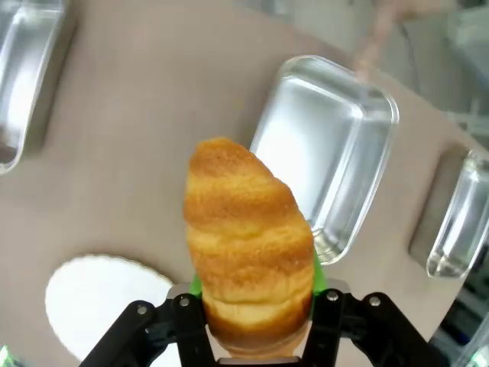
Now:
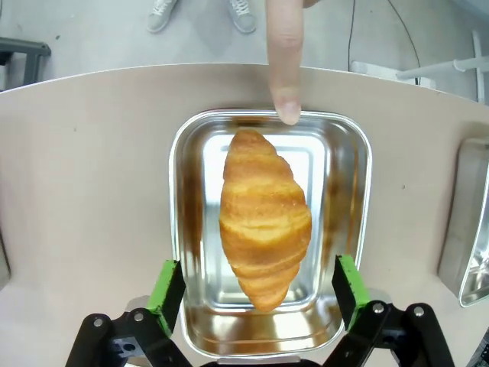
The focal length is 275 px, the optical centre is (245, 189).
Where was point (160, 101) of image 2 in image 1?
[261, 42]
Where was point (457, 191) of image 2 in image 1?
[434, 185]
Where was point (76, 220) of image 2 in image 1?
[151, 106]
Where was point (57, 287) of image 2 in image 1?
[95, 167]
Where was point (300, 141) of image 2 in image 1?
[345, 106]
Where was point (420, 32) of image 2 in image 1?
[425, 83]
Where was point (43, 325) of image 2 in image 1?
[52, 208]
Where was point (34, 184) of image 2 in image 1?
[120, 65]
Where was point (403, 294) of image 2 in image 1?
[380, 256]
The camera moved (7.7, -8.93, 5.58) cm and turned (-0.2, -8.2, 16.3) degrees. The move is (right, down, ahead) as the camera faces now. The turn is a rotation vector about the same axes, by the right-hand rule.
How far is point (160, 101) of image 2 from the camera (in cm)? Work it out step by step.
Match in image 1: (261, 42)
Lens distortion: too large to triangulate
Estimated depth: about 20.2 cm
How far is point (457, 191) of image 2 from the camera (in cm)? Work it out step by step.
Match in image 1: (434, 185)
Lens distortion: too large to triangulate
Estimated depth: about 22.5 cm
